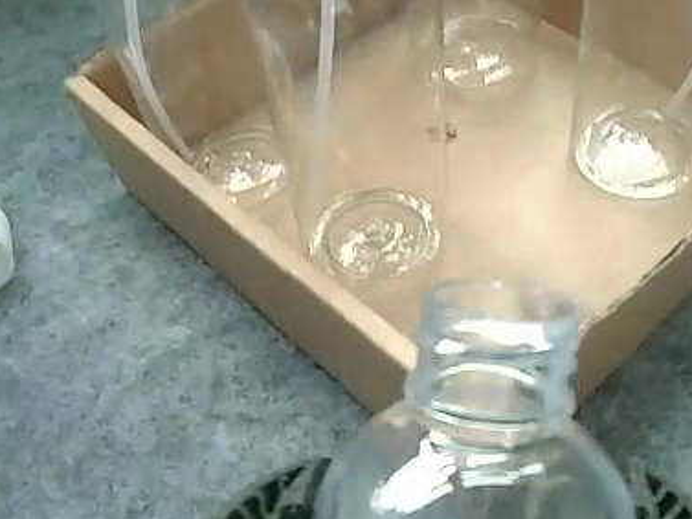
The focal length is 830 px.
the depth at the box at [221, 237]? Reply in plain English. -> The z-distance from the camera to the box at [221, 237] is 21.1 centimetres.
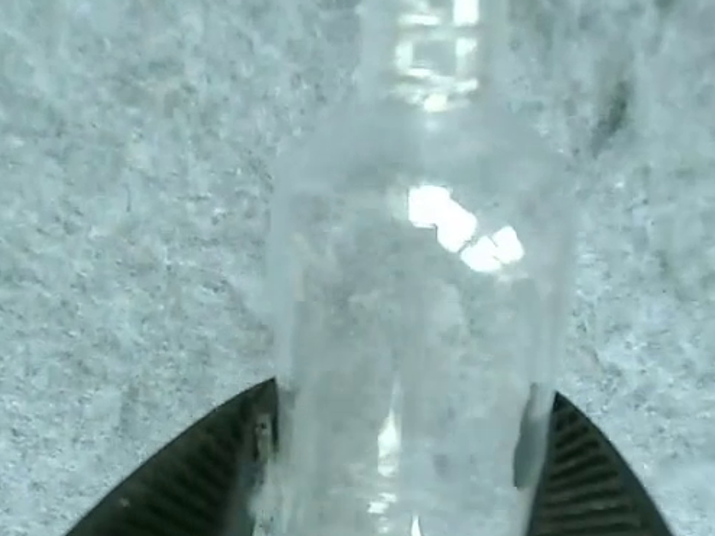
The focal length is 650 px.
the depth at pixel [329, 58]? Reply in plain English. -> The z-distance from the camera to pixel [329, 58] is 13.6 centimetres.
